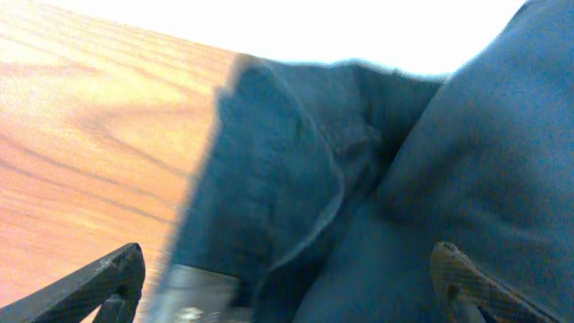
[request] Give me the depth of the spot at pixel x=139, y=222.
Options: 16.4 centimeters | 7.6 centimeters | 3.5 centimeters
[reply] 16.4 centimeters
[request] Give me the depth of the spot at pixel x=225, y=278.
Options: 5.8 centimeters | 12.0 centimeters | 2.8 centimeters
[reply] 12.0 centimeters
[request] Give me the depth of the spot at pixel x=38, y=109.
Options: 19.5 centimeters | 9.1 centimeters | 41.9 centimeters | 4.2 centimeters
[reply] 19.5 centimeters
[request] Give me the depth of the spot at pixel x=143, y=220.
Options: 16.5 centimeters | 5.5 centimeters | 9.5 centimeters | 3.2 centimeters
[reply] 16.5 centimeters
